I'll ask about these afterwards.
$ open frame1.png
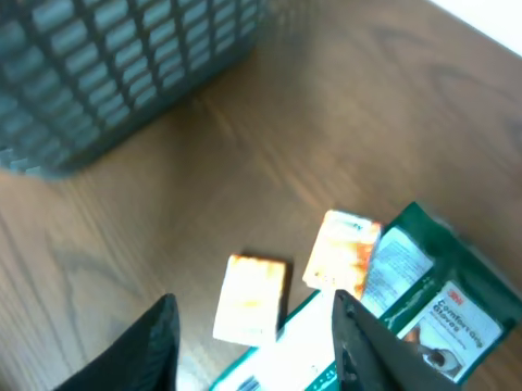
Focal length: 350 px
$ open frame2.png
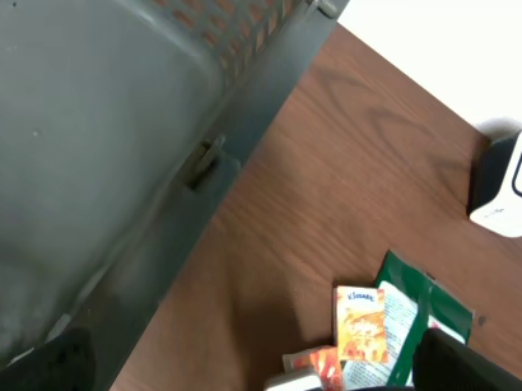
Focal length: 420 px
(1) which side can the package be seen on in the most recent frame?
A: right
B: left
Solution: A: right
